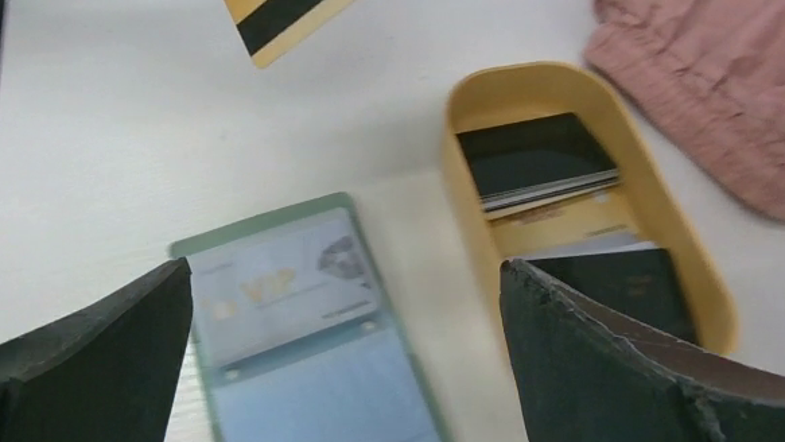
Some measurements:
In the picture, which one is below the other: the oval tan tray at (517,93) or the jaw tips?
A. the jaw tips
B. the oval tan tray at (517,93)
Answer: A
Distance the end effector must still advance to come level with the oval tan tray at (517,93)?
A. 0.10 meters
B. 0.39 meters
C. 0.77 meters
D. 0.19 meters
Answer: D
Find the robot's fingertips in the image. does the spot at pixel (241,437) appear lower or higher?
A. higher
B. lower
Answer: B
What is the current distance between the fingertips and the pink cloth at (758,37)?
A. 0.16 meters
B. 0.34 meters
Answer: B
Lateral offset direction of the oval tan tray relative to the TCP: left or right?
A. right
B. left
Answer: A
